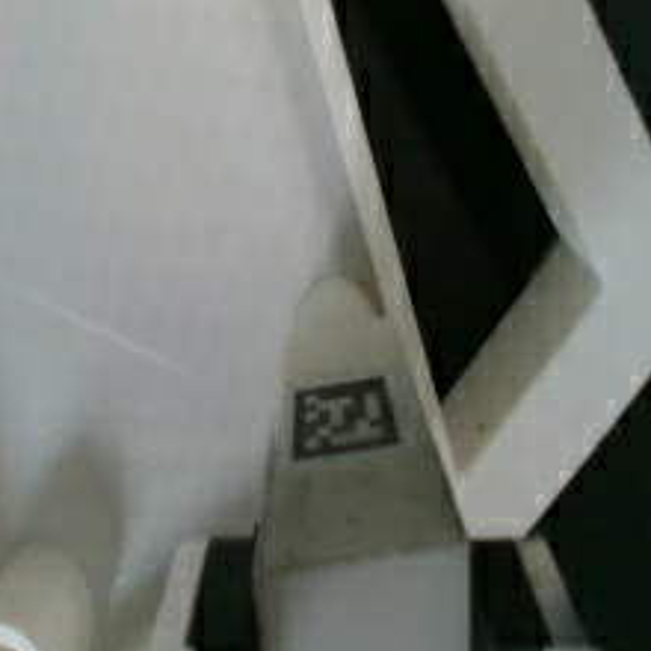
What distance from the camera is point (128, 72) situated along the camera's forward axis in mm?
142

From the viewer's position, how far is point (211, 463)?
16.2cm

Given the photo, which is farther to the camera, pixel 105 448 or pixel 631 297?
pixel 105 448

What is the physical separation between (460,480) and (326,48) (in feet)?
0.26

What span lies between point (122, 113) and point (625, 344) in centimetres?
14.9

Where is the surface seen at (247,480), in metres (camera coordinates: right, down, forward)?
(-0.027, 0.030, 0.161)

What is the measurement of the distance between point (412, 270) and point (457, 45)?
39 millimetres

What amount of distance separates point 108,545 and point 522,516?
0.14 meters

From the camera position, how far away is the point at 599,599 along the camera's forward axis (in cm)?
16.7

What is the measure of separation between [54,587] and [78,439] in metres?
0.03

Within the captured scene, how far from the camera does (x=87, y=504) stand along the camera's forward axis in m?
0.17

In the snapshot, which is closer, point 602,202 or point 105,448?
point 602,202

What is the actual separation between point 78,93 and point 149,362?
0.05m

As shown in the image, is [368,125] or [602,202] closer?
[602,202]

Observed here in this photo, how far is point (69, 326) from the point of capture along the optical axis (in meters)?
0.16

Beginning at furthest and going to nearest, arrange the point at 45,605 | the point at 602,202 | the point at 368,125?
the point at 45,605 > the point at 368,125 > the point at 602,202

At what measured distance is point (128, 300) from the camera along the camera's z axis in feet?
0.51

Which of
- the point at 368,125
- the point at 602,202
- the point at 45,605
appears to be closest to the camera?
the point at 602,202

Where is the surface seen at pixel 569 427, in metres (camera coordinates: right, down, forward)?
(0.067, 0.016, 0.129)

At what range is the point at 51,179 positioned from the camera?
0.493 ft

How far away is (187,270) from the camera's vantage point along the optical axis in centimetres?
15.3

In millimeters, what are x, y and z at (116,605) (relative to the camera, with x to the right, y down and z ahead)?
(-77, 58, 174)

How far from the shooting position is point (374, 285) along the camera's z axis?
14.8 cm
